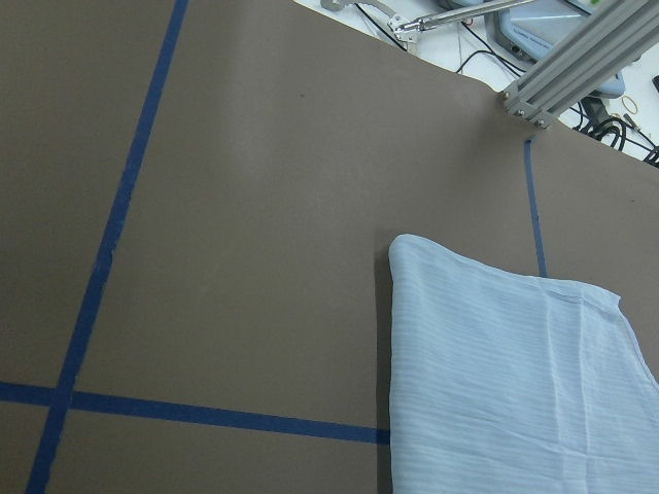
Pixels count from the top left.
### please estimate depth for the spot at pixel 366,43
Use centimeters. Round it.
51 centimeters

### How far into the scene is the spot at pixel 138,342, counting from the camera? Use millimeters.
299 millimeters

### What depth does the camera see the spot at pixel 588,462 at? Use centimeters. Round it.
42 centimeters

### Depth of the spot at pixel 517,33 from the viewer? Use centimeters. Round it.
81 centimeters

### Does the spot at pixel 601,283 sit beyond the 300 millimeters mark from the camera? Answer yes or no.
Yes

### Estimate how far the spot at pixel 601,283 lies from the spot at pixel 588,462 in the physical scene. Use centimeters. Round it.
20 centimeters

